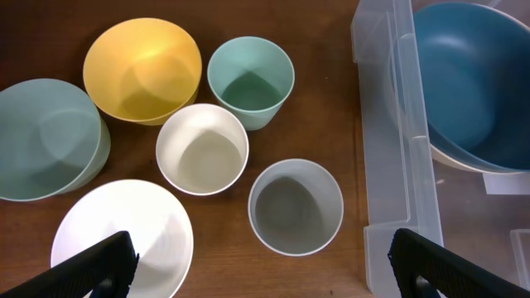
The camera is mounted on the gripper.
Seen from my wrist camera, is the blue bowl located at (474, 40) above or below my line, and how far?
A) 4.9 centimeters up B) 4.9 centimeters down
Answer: A
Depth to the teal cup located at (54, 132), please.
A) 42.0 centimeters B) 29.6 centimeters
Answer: B
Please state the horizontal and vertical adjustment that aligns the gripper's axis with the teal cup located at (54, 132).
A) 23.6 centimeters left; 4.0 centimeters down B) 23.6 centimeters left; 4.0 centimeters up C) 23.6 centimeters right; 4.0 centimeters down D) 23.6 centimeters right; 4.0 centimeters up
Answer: A
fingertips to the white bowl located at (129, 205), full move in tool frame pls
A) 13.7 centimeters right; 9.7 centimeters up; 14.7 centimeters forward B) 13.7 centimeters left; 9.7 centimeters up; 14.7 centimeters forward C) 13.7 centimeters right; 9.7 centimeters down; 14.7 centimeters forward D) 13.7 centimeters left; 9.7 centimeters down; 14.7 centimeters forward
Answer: D
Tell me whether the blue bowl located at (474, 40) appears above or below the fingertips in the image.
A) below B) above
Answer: B
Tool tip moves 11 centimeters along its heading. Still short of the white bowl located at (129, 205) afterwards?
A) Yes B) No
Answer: A
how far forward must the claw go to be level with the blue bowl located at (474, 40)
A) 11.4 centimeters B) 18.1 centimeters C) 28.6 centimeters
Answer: C
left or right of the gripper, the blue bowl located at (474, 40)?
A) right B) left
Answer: A
